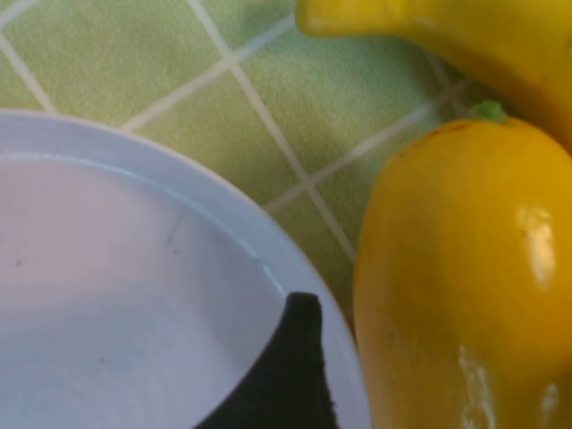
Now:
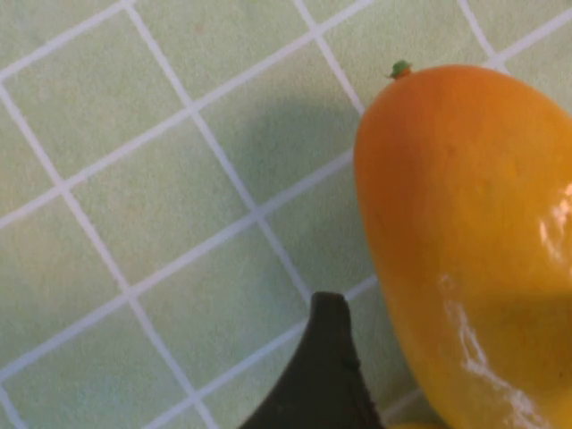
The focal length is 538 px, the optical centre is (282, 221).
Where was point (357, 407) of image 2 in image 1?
on the gripper
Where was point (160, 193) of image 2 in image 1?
out of view
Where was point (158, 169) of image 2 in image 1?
out of view
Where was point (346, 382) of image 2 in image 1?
on the gripper
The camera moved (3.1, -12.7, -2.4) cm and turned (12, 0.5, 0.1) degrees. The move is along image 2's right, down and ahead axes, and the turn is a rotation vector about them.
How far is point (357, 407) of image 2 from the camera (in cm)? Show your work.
Same point in image 1: it moves with the camera, so can't triangulate
Depth by eye ~ 6.9 cm
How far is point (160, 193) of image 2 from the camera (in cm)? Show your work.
Same point in image 1: out of view, so can't triangulate
Depth by eye ~ 18.2 cm
